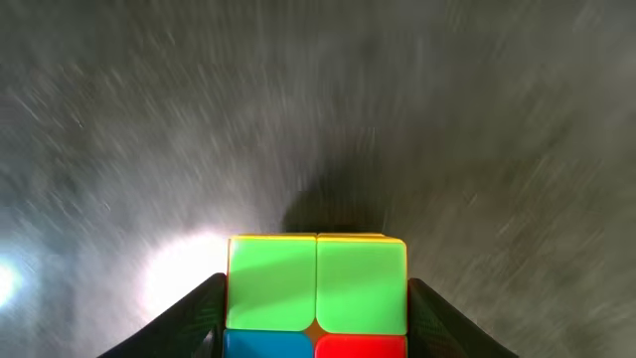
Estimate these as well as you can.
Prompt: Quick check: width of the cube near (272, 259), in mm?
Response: 23

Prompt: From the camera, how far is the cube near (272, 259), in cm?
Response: 8.6

